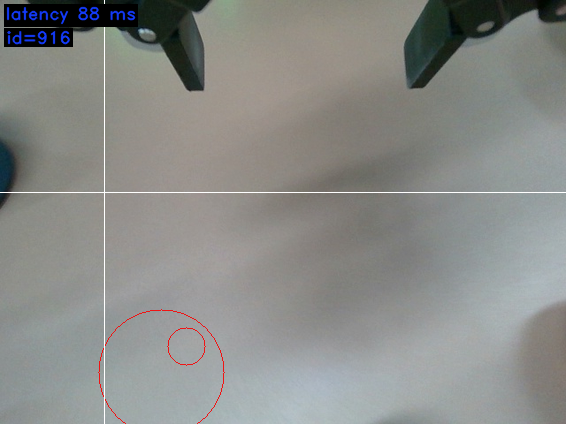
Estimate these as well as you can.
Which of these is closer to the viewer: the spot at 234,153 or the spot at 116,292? The nearer one is the spot at 116,292.
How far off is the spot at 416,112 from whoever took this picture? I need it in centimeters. Approximately 39.2 cm.
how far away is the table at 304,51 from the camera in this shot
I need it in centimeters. Depth: 45.1 cm.
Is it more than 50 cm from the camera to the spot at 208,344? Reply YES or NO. NO.
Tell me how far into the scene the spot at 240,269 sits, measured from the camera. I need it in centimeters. Around 32.0 cm.
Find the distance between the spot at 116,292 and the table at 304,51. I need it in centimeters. It's about 36.7 cm.
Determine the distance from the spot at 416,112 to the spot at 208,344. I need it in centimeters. About 33.1 cm.
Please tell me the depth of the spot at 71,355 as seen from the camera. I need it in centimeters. Approximately 29.6 cm.
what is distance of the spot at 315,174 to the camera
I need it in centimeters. 36.3 cm, roughly.
